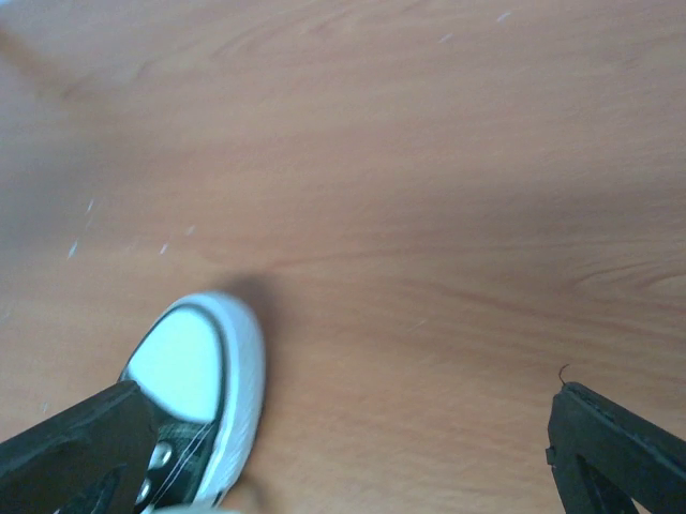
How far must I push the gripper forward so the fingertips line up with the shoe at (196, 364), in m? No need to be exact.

0.09 m more.

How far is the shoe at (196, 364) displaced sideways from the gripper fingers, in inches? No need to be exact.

Maybe 3 in to the left.

